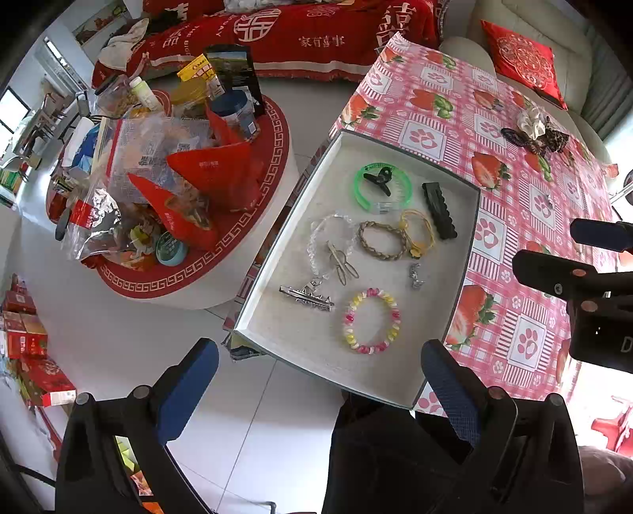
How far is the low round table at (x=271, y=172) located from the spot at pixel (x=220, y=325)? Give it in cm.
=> In the real scene, the low round table at (x=271, y=172) and the spot at pixel (x=220, y=325) are separated by 58.1 cm, point to point.
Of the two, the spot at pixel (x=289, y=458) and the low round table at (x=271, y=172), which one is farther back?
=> As for the spot at pixel (x=289, y=458) and the low round table at (x=271, y=172), the farther away is the spot at pixel (x=289, y=458).
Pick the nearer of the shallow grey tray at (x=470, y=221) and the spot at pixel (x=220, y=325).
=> For the shallow grey tray at (x=470, y=221) versus the spot at pixel (x=220, y=325), closer to the camera is the shallow grey tray at (x=470, y=221).
